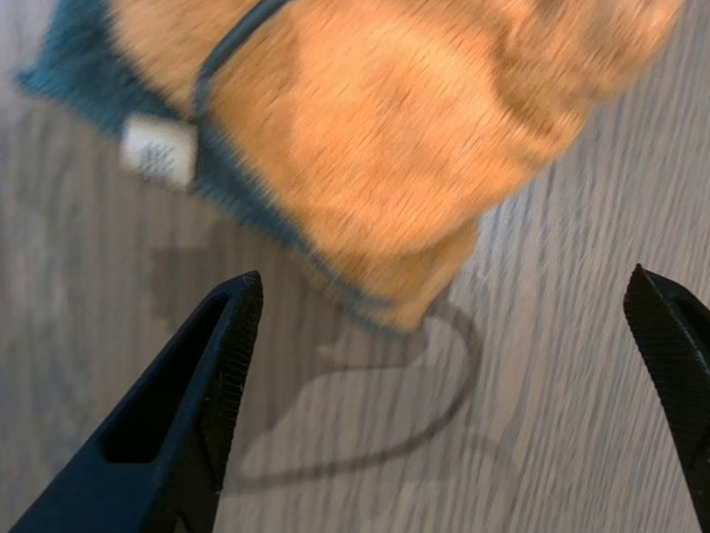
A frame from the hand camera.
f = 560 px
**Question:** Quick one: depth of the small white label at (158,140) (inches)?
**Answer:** 7.4 inches

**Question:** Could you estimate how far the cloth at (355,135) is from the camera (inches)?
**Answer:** 6.5 inches

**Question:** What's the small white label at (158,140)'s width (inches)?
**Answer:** 0.9 inches

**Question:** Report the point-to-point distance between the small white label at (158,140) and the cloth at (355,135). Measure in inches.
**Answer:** 2.8 inches

